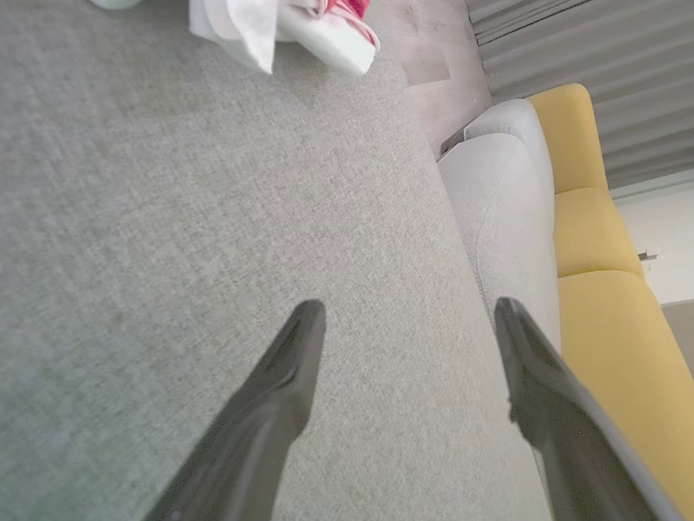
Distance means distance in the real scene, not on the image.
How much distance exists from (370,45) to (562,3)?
11.821 ft

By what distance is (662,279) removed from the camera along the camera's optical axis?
1872 mm

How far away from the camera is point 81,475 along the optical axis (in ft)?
0.329

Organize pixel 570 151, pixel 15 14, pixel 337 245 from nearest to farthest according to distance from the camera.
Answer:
pixel 15 14 < pixel 337 245 < pixel 570 151

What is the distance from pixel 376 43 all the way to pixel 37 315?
17.9cm

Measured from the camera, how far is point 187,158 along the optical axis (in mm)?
139

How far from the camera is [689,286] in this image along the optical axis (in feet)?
5.702

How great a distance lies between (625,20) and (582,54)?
0.343m

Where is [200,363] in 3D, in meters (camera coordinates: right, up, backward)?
(-0.041, -0.030, -0.128)

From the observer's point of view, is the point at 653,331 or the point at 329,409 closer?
the point at 329,409

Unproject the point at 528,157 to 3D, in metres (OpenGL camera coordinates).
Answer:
(0.607, 0.348, -1.381)

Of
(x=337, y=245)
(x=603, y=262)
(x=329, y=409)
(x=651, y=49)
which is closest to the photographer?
(x=329, y=409)

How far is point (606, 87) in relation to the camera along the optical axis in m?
3.026

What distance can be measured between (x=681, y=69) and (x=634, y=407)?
10.132ft

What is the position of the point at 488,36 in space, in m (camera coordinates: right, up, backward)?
(1.090, 1.730, -3.223)

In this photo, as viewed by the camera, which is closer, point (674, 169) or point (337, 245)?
point (337, 245)

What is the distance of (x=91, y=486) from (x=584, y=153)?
9.526 feet

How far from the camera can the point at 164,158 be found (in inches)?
5.21

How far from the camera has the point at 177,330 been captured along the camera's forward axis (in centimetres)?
12.4

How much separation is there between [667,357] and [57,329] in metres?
1.327

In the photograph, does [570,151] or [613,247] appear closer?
[613,247]

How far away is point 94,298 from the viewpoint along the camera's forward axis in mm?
110

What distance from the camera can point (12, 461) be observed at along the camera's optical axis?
0.092 meters
